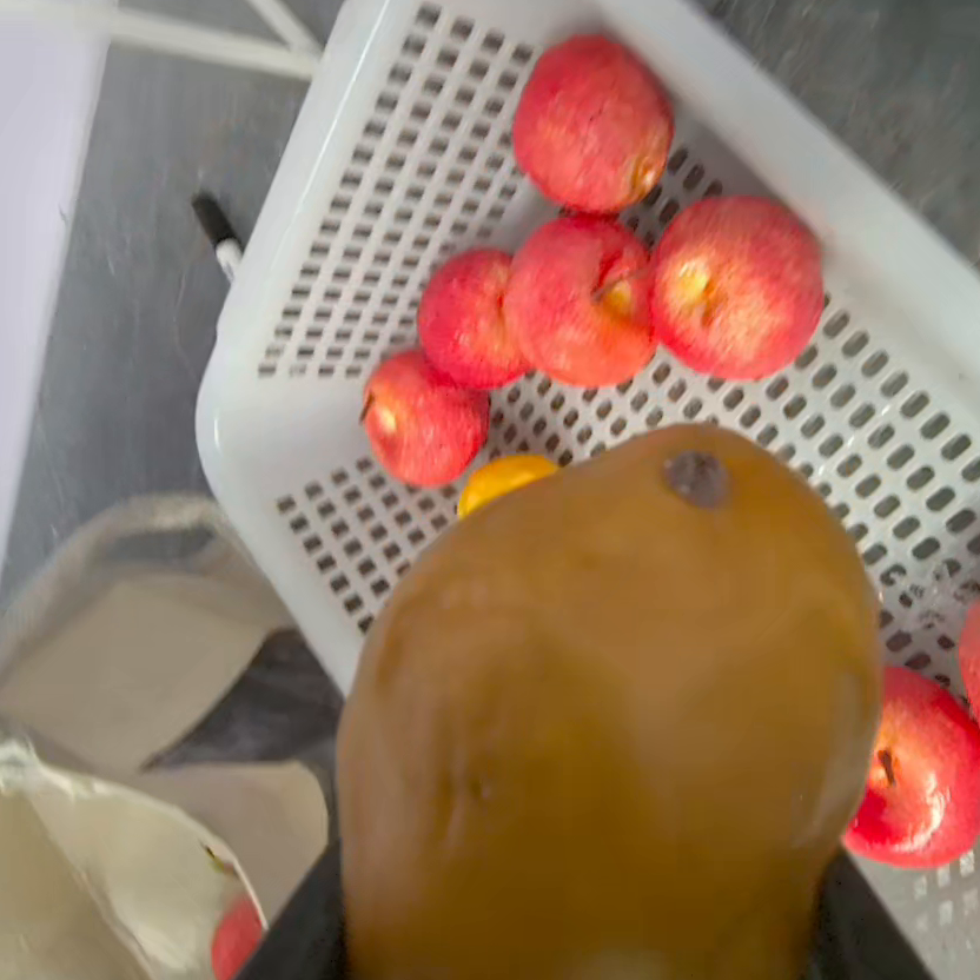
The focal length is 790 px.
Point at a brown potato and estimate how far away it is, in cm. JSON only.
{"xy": [596, 782], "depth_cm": 7.1}
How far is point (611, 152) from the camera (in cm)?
27.2
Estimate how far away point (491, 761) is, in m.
0.071
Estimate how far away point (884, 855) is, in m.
0.259
